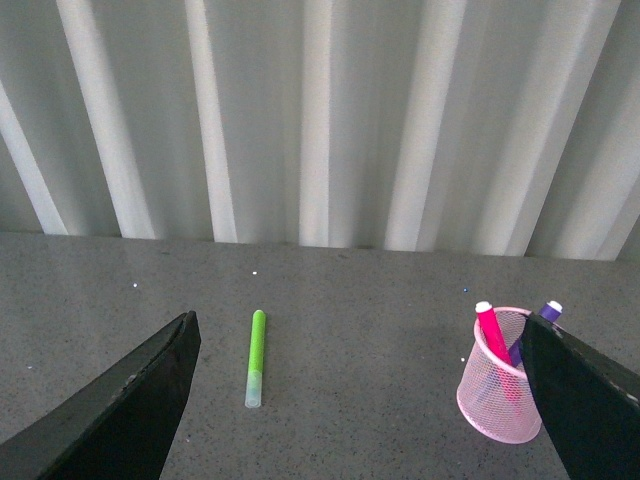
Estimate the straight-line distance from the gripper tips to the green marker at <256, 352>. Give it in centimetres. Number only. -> 37.3
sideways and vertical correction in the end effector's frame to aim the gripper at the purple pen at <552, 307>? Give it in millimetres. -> 209 to the right; 165 down
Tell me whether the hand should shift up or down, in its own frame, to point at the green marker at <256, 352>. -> down
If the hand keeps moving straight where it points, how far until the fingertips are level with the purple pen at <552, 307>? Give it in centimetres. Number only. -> 21.4
